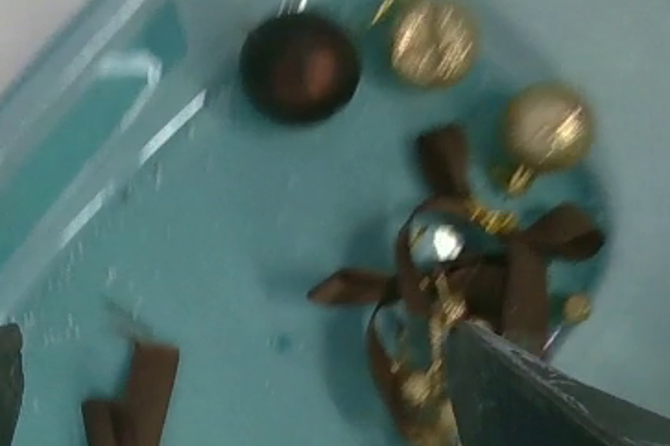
Viewed in portrait after an anticlockwise quarter-turn, does the gold ball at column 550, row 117 lie toward the bottom or top? Format: JSON

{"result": "top"}

If one arm comes in from the left edge of the photo and another from the right, which arm is nearer to the gold ball, left or right? Format: JSON

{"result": "right"}

